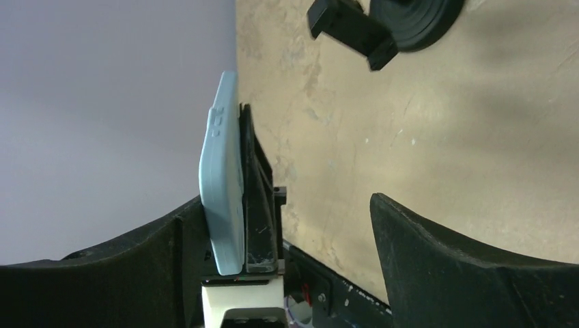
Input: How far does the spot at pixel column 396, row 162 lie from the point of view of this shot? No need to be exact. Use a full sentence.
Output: Measured from the camera, the spot at pixel column 396, row 162 is 37 cm away.
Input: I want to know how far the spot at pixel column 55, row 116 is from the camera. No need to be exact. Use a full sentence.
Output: The spot at pixel column 55, row 116 has a depth from the camera of 55 cm.
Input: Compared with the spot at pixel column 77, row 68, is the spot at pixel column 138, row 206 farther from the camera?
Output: yes
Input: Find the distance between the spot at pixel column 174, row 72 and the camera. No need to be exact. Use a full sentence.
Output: In this image, the depth of the spot at pixel column 174, row 72 is roughly 66 cm.
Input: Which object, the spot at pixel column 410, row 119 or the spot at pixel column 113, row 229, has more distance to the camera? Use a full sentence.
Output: Between the spot at pixel column 113, row 229 and the spot at pixel column 410, row 119, the one that lies farther from the camera is the spot at pixel column 113, row 229.
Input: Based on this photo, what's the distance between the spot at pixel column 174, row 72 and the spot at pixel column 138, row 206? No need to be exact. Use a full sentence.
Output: The actual distance between the spot at pixel column 174, row 72 and the spot at pixel column 138, row 206 is close to 31 cm.
